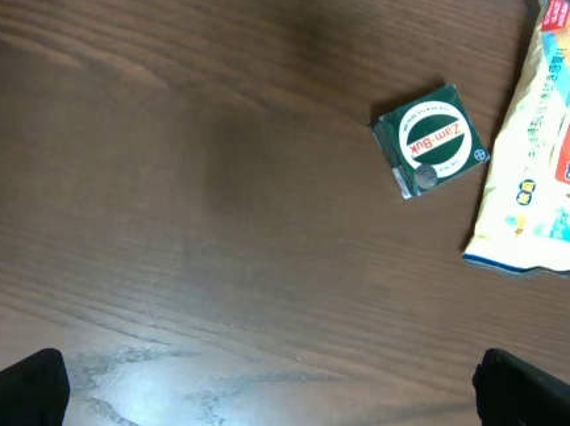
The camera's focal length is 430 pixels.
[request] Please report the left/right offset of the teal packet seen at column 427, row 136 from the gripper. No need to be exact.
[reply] That's 0.11 m right.
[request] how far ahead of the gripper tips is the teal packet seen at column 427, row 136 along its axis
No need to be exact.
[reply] 0.23 m ahead.
